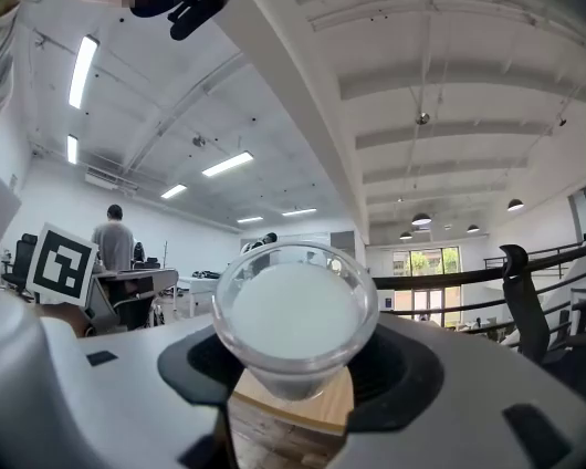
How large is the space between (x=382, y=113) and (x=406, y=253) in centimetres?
670.4

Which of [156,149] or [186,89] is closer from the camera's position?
[186,89]

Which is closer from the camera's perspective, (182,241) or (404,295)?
(182,241)

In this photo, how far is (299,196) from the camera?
250.36 inches

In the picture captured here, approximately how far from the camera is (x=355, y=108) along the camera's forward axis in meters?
2.537

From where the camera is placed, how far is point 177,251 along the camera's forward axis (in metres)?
5.415

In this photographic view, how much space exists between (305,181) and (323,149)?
401.0cm

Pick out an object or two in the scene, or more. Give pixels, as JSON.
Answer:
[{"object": "cup", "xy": [293, 316]}]

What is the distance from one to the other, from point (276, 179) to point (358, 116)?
10.077ft

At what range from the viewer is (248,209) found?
7.471 meters

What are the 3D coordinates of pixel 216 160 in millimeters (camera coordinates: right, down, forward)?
(-2052, -1943, 3995)

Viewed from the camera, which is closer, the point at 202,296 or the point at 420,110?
the point at 420,110

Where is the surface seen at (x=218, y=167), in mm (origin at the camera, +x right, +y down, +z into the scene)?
(-1399, -1242, 2842)

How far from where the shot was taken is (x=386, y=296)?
780.3 cm

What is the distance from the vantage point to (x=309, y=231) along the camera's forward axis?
686.1 centimetres

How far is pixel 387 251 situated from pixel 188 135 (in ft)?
28.865

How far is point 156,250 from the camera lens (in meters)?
4.782

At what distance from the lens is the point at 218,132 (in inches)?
117.50
